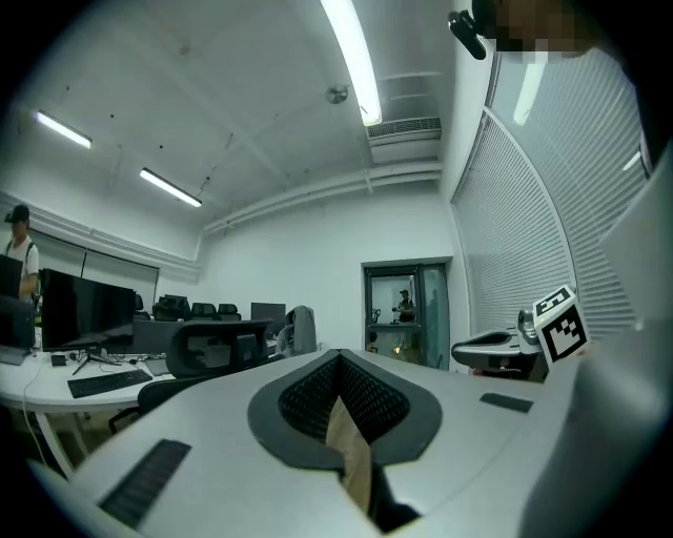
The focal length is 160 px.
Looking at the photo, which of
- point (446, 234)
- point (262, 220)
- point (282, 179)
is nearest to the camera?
point (446, 234)

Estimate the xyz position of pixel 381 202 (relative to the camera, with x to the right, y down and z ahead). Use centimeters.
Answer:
(65.9, -103.9, 220.8)

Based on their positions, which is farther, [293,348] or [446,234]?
[446,234]

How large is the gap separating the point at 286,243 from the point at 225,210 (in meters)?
2.02

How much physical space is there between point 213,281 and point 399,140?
4404 mm

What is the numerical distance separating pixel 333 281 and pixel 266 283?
4.111 feet

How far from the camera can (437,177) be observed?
168.7 cm

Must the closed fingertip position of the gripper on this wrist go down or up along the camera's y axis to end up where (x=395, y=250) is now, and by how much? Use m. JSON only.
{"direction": "up", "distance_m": 0.330}

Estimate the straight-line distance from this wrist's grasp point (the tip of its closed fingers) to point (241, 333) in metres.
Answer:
0.40

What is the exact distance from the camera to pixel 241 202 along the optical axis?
3.06m

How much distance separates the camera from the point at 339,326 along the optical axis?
2052mm

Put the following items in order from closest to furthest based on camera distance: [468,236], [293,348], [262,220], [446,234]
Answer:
[293,348] < [468,236] < [446,234] < [262,220]

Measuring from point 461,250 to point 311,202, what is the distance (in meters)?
2.39

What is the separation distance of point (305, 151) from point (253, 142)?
0.78 meters

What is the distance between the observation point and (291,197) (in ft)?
7.48

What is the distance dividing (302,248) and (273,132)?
5.872ft

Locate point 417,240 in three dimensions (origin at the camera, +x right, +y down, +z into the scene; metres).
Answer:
(1.053, -0.412, 1.912)

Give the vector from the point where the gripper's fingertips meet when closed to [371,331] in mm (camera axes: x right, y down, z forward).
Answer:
(484, 797, 2031)

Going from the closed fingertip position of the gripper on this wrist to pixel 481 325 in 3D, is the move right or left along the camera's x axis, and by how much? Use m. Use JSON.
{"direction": "right", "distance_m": 1.342}

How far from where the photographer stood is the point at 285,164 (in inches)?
89.79

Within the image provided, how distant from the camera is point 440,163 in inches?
60.74

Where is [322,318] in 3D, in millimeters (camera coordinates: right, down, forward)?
(-204, 662, 2156)

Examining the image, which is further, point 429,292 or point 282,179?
point 282,179

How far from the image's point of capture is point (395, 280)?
2225 mm

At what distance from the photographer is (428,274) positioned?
2.05m

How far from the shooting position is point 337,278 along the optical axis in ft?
7.21

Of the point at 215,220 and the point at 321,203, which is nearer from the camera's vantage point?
the point at 321,203
